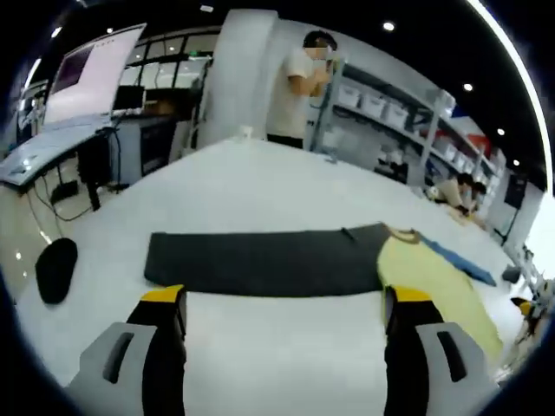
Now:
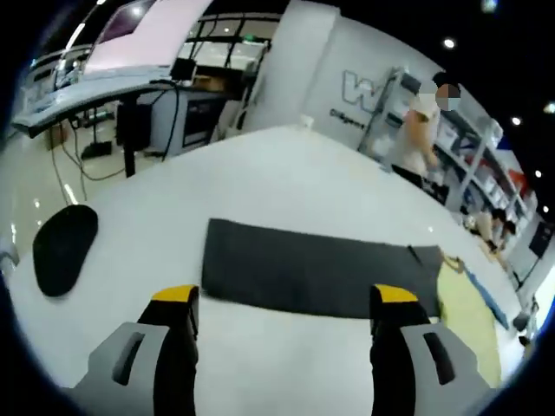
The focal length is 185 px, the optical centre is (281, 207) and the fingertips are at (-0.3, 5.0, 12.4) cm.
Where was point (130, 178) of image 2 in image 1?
[96, 211]
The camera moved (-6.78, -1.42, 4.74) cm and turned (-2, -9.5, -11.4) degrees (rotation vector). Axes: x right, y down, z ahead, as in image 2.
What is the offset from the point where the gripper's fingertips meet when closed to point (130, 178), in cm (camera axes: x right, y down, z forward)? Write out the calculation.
Match in image 1: (96, 211)
Lens distortion: too large to triangulate
Depth ~ 19.4 cm
Right of the camera ~ -21.4 cm
Down from the camera ~ -4.2 cm
From the fingertips = (right, down, depth) - fingertips = (-21.4, -4.2, 19.4) - (-0.3, 5.0, 12.4) = (-21.1, -9.2, 7.0) cm
Between the fingers? no
